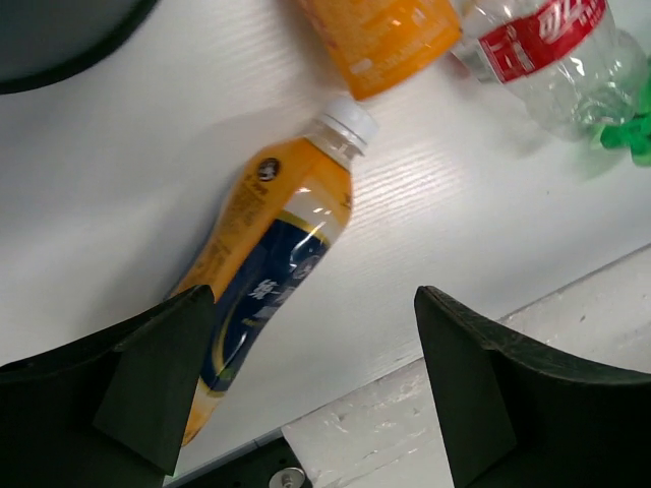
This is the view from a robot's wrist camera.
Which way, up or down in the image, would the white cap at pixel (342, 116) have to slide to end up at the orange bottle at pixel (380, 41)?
up
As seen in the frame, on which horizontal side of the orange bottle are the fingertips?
left
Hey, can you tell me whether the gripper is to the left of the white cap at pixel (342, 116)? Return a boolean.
True
